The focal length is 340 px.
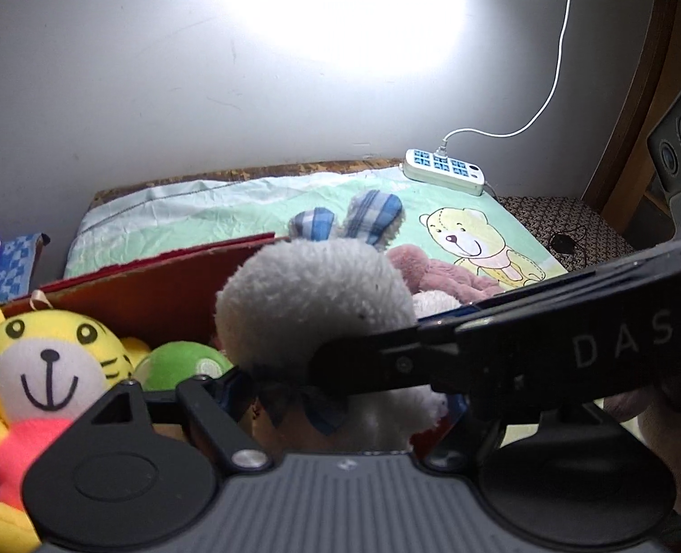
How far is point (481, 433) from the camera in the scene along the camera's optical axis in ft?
0.216

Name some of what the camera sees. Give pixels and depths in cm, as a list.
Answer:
- power strip (443, 172): 62.8 cm
- bright glare (339, 21): 46.7 cm
- bed (232, 205): 48.5 cm

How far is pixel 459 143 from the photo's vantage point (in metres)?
0.774

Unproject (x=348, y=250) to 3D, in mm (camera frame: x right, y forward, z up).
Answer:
(3, 122, 10)

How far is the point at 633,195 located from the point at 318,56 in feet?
4.755

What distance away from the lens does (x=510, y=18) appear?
1.776 feet

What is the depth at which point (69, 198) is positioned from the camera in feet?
1.532

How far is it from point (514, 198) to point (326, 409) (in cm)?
110.1

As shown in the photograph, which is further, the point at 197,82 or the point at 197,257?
the point at 197,82

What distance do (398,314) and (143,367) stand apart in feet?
0.476

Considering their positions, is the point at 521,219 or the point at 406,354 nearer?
the point at 406,354

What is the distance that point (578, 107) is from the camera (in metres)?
0.822

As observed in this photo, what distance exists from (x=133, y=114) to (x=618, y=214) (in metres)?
1.770

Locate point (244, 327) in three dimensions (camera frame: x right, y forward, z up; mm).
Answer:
(-34, 115, -18)

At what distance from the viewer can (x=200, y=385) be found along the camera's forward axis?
93mm

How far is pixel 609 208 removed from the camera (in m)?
1.169

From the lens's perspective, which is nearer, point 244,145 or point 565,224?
point 244,145

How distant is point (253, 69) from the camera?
1.581 ft
